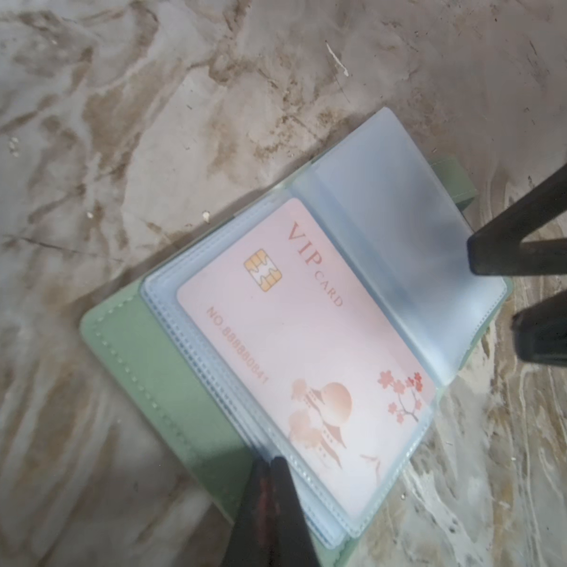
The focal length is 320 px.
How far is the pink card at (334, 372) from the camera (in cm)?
10.3
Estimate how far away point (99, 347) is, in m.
0.085
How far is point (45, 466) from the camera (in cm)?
8.1
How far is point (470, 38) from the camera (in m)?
0.214
